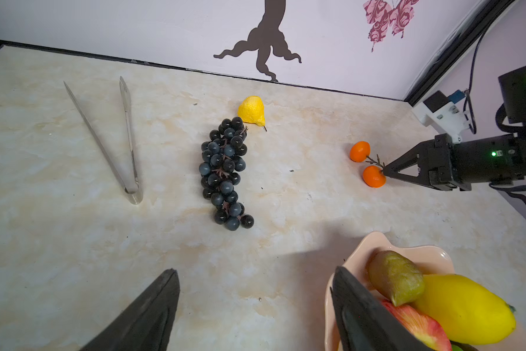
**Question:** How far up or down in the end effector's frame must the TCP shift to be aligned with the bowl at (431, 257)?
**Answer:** Down by 12.6 centimeters.

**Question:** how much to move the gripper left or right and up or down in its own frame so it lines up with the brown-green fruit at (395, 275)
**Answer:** Right by 15.6 centimeters, down by 10.6 centimeters.

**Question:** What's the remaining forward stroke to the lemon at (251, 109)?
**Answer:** 33.2 centimeters.

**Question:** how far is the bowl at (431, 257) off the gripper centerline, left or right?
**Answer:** Right by 23.3 centimeters.

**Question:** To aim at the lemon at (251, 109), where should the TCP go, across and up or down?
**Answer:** Left by 0.0 centimeters, up by 1.0 centimeters.

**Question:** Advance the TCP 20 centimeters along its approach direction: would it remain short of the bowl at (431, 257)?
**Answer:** No.

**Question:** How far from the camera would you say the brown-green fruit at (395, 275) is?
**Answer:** 21.4 centimeters.

